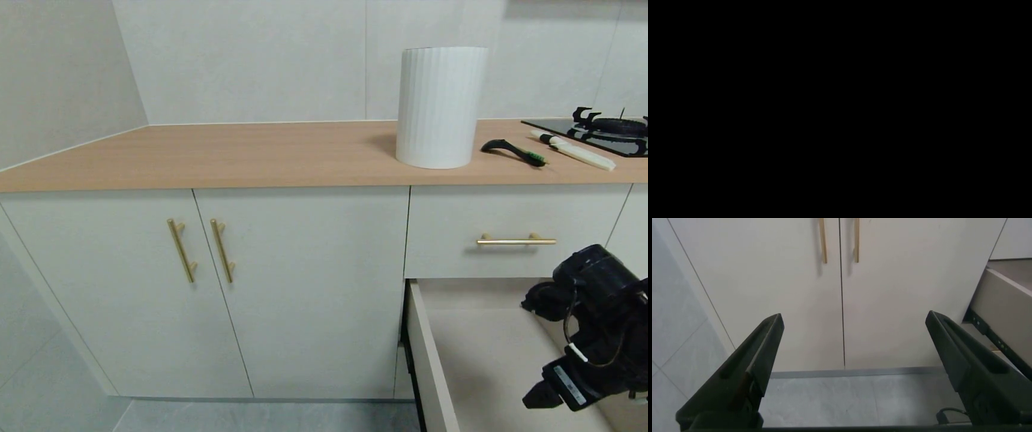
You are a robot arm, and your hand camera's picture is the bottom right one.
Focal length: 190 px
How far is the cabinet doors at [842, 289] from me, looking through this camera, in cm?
It's about 57.6 cm away.
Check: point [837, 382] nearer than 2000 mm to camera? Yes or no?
Yes.
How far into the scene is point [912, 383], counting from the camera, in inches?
That's 33.7 in.
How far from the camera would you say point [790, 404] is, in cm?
79.9 cm, roughly.
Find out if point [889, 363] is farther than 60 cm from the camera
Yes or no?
Yes.
